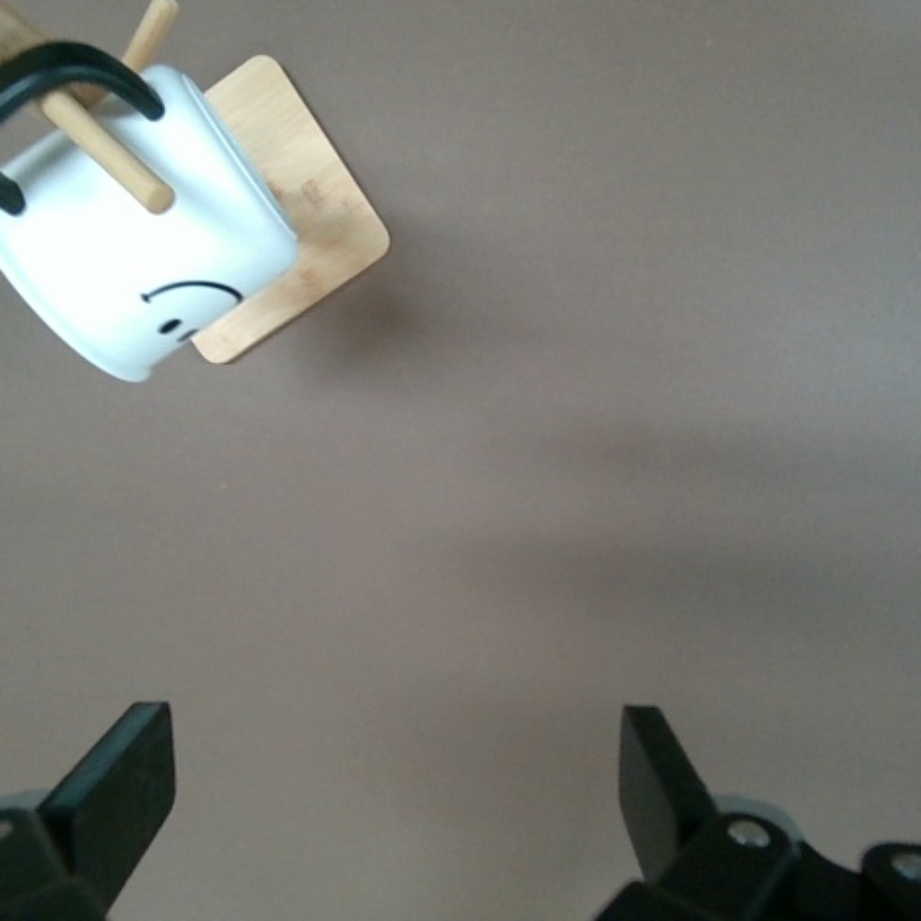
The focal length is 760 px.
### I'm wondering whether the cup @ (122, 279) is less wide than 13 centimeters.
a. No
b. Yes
b.

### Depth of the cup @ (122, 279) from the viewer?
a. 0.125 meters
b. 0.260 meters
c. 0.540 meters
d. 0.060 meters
b.

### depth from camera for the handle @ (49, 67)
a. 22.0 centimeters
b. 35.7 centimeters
a.

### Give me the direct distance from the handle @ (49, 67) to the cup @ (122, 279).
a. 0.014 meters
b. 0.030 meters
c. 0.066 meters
c.

